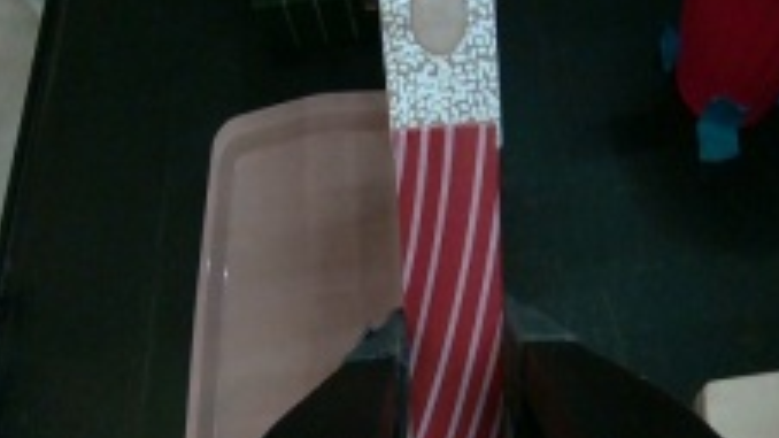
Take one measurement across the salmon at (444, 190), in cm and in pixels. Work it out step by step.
True size ≈ 2.1 cm
Opposite edges: (402, 193), (498, 188)
Size in the image = √((498 - 402)² + (193 - 188)²) = 96 px
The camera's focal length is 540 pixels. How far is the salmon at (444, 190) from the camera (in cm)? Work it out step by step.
Depth = focal length · true size / size in the image = 540 · 2.1 / 96 = 11.8 cm
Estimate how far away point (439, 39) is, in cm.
11.4
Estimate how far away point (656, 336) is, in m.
0.287
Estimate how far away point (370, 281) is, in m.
0.312
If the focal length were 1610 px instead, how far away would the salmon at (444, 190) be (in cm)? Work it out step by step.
Depth = focal length · true size / size in the image = 1610 · 2.1 / 96 = 35.2 cm
